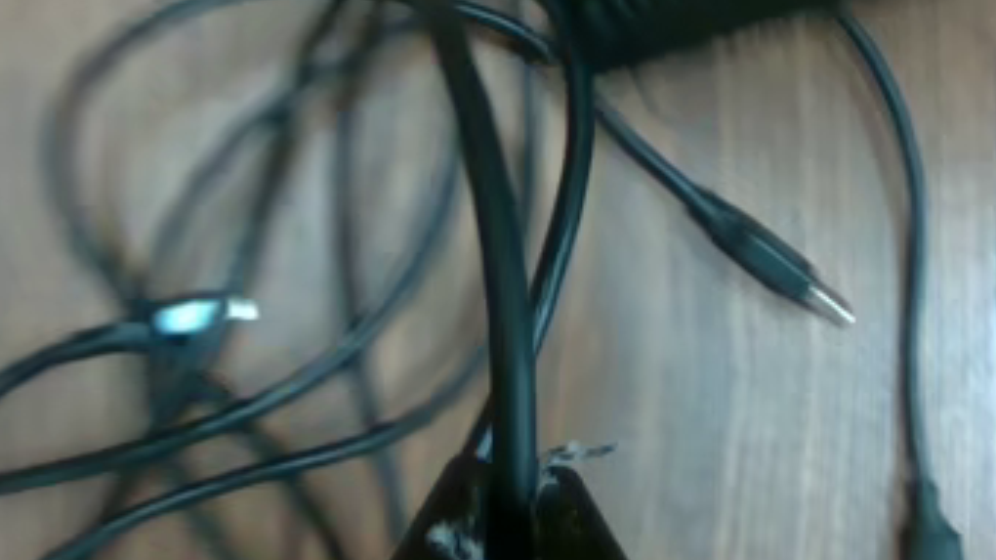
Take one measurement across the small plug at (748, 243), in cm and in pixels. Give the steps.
Physical span: about 5.3 cm
Edge pixels: (693, 200), (850, 323)
Apparent span = sqrt((850 - 693)^2 + (323 - 200)^2) = 199 px
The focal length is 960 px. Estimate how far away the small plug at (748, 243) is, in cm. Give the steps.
Distance from the camera = focal length * physical span / apparent span = 960 * 5.3 / 199 = 25.6 cm
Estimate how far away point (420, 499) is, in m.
0.238
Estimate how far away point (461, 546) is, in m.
0.073
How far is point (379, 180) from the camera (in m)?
0.245
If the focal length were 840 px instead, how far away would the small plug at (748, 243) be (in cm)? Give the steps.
Distance from the camera = focal length * physical span / apparent span = 840 * 5.3 / 199 = 22.4 cm
